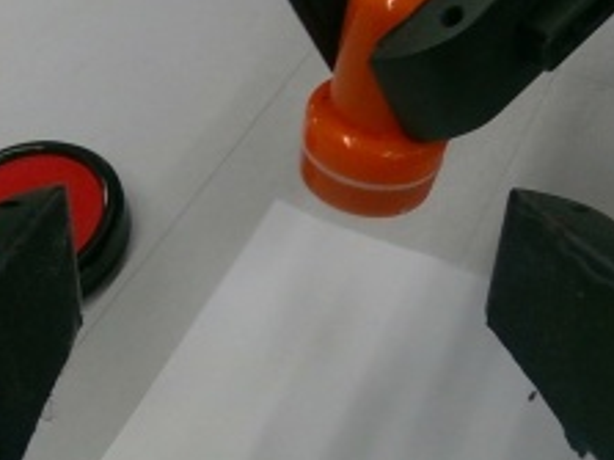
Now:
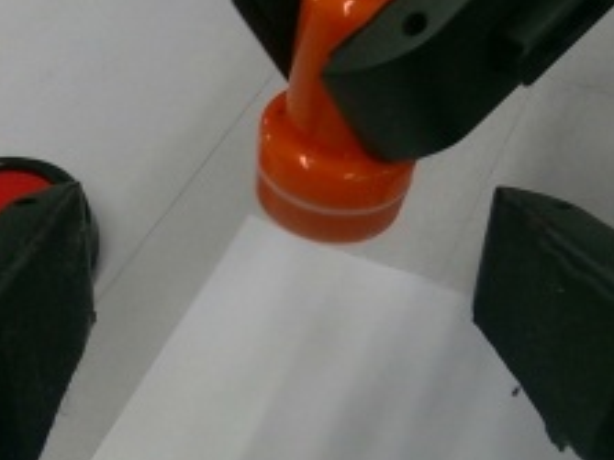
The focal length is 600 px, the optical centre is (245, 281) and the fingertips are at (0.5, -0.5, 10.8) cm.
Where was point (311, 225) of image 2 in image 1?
[351, 198]
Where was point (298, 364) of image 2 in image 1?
[322, 342]
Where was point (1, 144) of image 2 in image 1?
[38, 129]
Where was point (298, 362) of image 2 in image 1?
[322, 340]
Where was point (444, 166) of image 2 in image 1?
[470, 150]
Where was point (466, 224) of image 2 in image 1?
[484, 212]
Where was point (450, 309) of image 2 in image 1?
[468, 292]
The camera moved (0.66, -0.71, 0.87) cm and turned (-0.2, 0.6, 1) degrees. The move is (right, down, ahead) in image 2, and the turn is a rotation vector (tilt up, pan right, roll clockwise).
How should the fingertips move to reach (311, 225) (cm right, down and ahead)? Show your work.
Match in image 1: (351, 198)
Lens distortion: small
With the camera's turn undone = (351, 198) rotated by (0.2, -0.6, -1) degrees = (343, 194)
Parallax in x = 343 − 311 = 32 px
Pixels from centre = 343 − 245 = 98 px
Depth = (focal length × move right − pixels from centre × move ahead) ÷ parallax = (600 × 0.66 − 98 × 0.87) ÷ 32 = (396 − 85.26) ÷ 32 = 310.74 ÷ 32 = 9.7 cm
Right of the camera = (x − centre x) × depth ÷ focal length = (311 − 245) × 9.7 ÷ 600 = 1.1 cm
Down from the camera = (y − centre y) × depth ÷ focal length = (225 − 281) × 9.7 ÷ 600 = -0.9 cm
From the fingertips = (right, down, depth) − fingertips = (1.1, -0.9, 9.7) − (0.5, -0.5, 10.8) = (0.6, -0.4, -1.1) cm
Between the fingers? yes
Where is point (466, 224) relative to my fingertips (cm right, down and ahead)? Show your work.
Match in image 1: (484, 212)
Lens distortion: small
With the camera's turn undone = (484, 212) rotated by (0.2, -0.6, -1) degrees = (476, 206)
Parallax in y = 206 − 224 = -18 px
Pixels from centre = 206 − 281 = -75 px
Depth = (focal length × move down − pixels from centre × move ahead) ÷ parallax = (600 × (-0.71) − (-75) × 0.87) ÷ (-18) = (-426 − (-65.25)) ÷ (-18) = -360.75 ÷ (-18) = 20.0 cm
Right of the camera = (x − centre x) × depth ÷ focal length = (466 − 245) × 20.0 ÷ 600 = 7.4 cm
Down from the camera = (y − centre y) × depth ÷ focal length = (224 − 281) × 20.0 ÷ 600 = -1.9 cm
From the fingertips = (right, down, depth) − fingertips = (7.4, -1.9, 20.0) − (0.5, -0.5, 10.8) = (6.9, -1.4, 9.2) cm
Between the fingers? no
